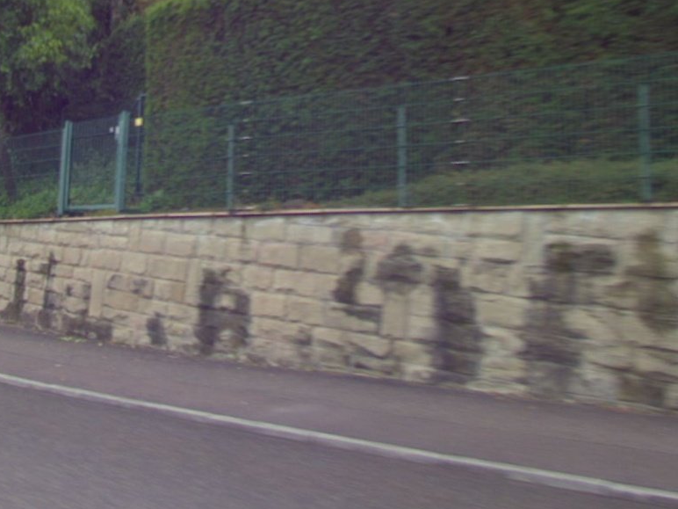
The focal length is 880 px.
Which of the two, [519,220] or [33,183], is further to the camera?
[33,183]

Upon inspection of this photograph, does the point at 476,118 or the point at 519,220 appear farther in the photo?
the point at 476,118

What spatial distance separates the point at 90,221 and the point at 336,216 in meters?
3.92

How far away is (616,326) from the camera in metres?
8.33

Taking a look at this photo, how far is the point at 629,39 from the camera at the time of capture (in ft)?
29.3

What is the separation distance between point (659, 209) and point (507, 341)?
1.72 m

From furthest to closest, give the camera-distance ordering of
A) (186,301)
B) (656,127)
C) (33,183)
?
(33,183) > (186,301) > (656,127)

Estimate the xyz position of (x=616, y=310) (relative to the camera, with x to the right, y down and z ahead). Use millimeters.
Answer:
(2328, 457, 8379)

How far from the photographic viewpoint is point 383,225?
9.32 metres

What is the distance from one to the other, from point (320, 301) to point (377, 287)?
26.1 inches

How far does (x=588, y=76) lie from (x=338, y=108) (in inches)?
102

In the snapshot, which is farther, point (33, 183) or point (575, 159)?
point (33, 183)

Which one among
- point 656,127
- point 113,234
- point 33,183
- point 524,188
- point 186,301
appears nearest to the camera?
point 656,127

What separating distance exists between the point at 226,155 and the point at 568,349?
4664 millimetres

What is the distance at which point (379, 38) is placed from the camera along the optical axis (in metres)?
9.88

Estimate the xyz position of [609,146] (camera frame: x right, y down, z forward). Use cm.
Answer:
(247, -101, 900)

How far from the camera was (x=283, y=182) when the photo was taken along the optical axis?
34.6 ft

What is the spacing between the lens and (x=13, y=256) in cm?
1277

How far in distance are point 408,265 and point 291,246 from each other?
1394 mm

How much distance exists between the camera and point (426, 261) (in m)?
9.08

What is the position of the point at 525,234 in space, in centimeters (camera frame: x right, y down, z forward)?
(166, -19, 869)

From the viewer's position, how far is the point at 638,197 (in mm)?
8630

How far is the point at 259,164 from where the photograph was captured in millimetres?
10735
